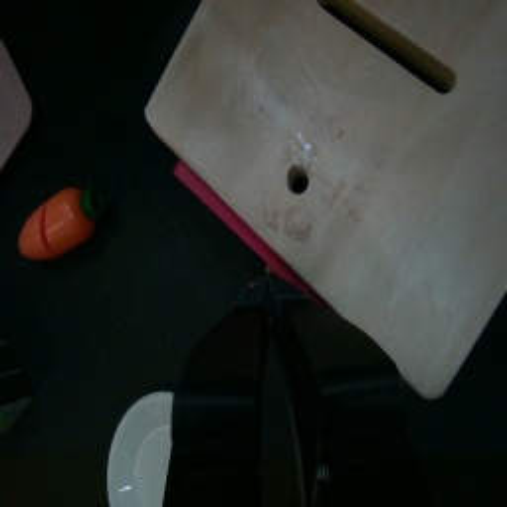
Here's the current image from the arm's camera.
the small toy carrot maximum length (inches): 3.0
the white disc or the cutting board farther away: white disc
